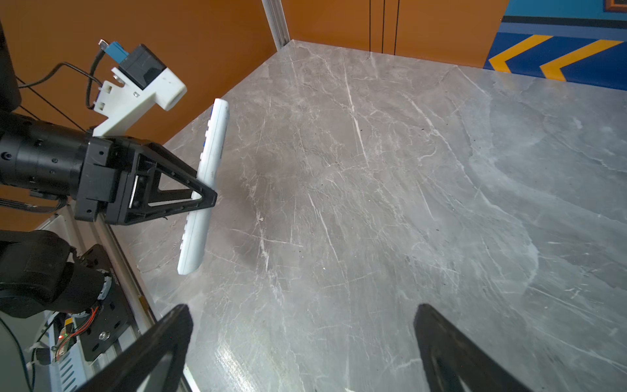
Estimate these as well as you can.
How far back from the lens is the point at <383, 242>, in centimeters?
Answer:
~31.0cm
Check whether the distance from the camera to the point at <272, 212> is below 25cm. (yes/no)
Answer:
no
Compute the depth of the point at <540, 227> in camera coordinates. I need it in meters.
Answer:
~0.274m
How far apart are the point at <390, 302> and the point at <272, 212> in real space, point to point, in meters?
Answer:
~0.218m
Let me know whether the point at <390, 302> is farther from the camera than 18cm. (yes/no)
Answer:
yes
